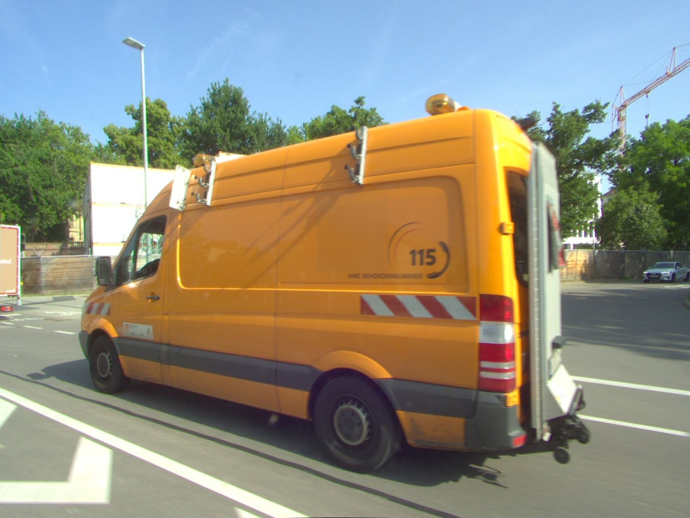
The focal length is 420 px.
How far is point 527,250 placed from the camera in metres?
2.56

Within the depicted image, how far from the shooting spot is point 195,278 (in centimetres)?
419

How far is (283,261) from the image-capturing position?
3.56 meters

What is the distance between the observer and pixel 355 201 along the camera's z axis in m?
3.24

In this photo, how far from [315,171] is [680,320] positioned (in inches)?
551

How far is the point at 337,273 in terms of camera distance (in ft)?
10.7

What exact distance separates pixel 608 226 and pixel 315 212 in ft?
165

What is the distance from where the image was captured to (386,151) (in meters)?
3.19

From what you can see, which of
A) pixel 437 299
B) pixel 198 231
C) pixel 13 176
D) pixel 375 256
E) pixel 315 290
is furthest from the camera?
pixel 13 176

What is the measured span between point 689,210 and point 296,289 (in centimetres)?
5993

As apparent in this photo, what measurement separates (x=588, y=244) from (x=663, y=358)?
20.4 ft

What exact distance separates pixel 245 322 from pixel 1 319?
14255 mm

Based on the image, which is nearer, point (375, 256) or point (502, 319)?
point (502, 319)

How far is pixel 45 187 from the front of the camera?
40623 millimetres

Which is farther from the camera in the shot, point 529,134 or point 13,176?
point 13,176

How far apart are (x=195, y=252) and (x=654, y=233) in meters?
46.3

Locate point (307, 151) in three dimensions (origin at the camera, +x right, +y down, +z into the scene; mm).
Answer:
(-320, -877, 3615)

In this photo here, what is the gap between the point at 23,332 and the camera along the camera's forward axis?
10.5m

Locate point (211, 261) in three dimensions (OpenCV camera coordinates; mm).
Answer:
(-1297, 27, 4075)

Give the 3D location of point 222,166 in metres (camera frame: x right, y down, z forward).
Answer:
(-1.18, -0.85, 4.06)

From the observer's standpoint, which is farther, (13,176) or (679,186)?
(679,186)

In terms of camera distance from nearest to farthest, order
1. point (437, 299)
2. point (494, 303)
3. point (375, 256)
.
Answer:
point (494, 303), point (437, 299), point (375, 256)

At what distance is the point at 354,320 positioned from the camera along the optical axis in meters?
3.12
